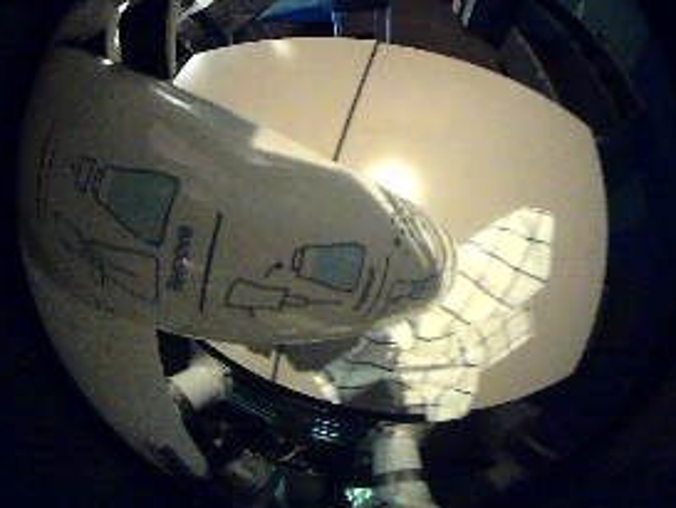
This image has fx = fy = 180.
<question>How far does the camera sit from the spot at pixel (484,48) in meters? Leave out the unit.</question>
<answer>0.770</answer>
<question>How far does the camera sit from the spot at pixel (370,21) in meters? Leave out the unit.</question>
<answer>0.909</answer>
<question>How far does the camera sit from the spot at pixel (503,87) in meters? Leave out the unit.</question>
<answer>0.234</answer>
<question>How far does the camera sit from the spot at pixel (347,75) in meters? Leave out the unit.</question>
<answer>0.305</answer>
